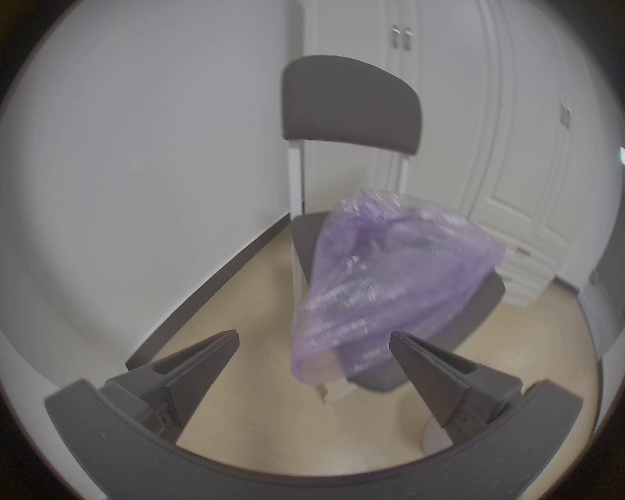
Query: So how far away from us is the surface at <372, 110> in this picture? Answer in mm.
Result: 305 millimetres.
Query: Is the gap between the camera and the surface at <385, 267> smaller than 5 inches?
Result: No.
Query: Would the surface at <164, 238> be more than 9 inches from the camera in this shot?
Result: Yes.
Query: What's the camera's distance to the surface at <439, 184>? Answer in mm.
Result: 568 millimetres.
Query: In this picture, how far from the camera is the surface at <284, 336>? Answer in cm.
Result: 58.8 centimetres.
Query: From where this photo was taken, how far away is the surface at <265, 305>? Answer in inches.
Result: 27.4 inches.
